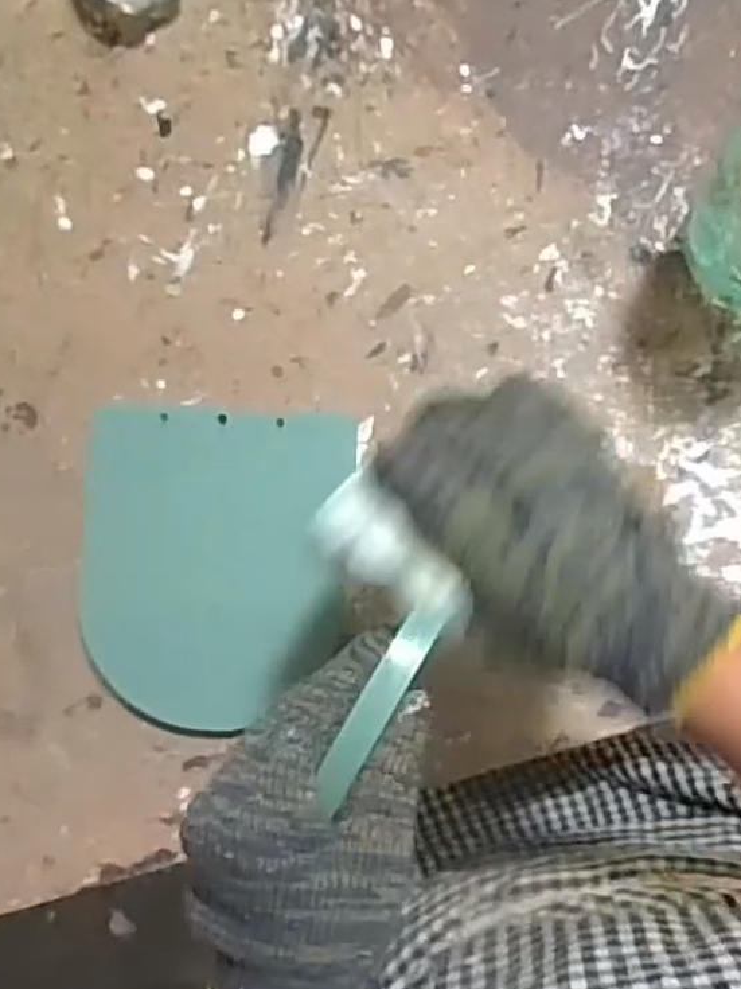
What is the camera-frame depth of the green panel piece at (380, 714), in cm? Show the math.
Edge pixels: (431, 613), (316, 809)
Real size across the view: about 7.9 cm
Size in pixels = sqrt((431 - 316)^2 + (809 - 613)^2) = 227 px
Focal length: about 950 px
Depth = focal length * real size / size in pixels = 950 * 7.9 / 227 = 33.1 cm
